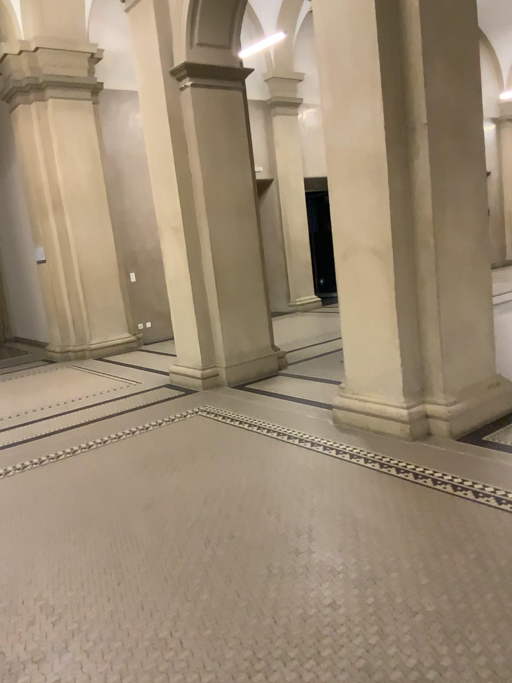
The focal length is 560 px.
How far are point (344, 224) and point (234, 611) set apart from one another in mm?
2686

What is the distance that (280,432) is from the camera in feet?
13.8

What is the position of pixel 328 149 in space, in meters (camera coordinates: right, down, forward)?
(0.51, -1.30, 3.96)

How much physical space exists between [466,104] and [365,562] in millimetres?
3006

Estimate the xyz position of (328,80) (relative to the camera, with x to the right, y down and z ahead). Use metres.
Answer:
(0.49, -1.71, 3.81)

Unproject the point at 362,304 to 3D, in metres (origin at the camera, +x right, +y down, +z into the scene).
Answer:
(0.77, -0.21, 4.02)

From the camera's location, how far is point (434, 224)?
12.4ft

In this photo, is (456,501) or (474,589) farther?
(456,501)

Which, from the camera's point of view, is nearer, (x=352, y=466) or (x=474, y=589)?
(x=474, y=589)

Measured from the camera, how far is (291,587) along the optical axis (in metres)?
2.31

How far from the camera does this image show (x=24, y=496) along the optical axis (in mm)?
3588

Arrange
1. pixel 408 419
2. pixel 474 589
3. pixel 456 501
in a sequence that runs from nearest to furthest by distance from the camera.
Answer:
1. pixel 474 589
2. pixel 456 501
3. pixel 408 419

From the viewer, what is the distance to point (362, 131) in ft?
12.3

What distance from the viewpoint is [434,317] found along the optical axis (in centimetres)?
385

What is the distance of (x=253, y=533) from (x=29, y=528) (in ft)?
4.27

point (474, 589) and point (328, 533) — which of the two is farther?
point (328, 533)

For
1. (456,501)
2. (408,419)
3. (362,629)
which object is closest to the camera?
(362,629)

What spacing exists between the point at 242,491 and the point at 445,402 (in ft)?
5.21

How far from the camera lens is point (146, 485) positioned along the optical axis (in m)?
3.50

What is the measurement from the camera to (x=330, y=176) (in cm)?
401

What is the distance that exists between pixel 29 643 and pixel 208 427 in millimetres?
2473

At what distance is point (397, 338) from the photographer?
3.82 metres

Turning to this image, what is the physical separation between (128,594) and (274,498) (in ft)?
3.26
